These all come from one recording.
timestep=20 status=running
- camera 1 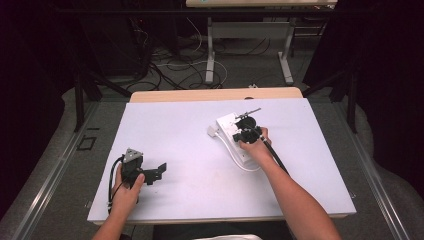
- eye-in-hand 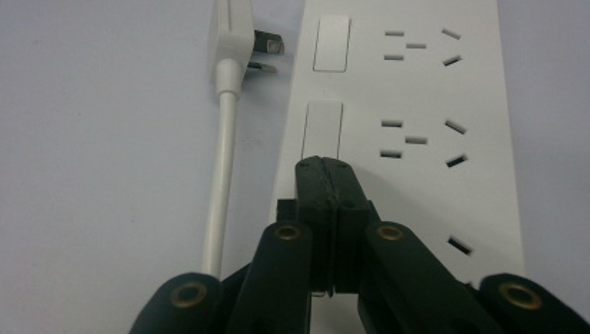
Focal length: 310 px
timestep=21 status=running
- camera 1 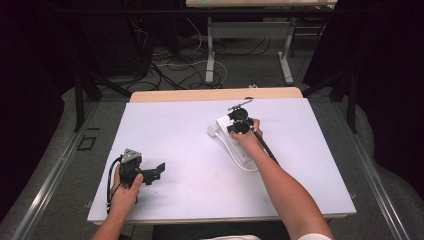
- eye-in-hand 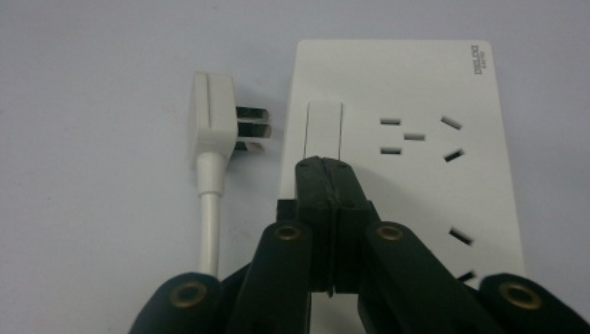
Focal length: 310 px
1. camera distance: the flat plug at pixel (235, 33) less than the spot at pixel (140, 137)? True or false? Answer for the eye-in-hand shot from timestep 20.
True.
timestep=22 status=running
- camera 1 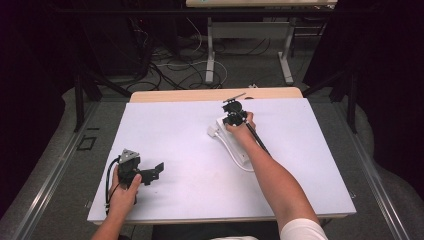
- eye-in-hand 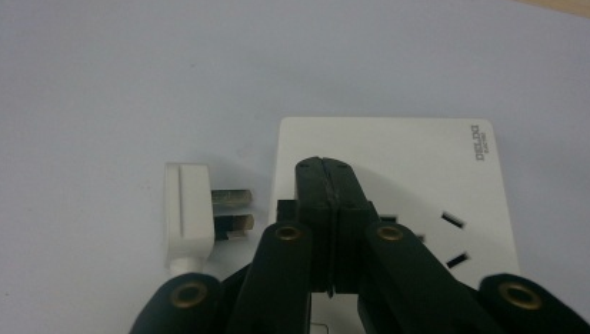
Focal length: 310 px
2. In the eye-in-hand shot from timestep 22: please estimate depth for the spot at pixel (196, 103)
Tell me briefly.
Somewhere near 167 millimetres.
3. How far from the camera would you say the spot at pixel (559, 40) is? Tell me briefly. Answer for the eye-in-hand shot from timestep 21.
155 millimetres.
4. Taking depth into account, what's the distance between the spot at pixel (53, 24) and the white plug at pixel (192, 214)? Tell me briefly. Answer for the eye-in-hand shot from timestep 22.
~191 millimetres
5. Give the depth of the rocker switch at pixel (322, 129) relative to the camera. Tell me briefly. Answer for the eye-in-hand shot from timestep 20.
Its depth is about 122 millimetres.
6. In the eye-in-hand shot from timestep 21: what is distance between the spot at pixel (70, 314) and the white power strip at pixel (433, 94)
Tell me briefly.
I'd say 182 millimetres.
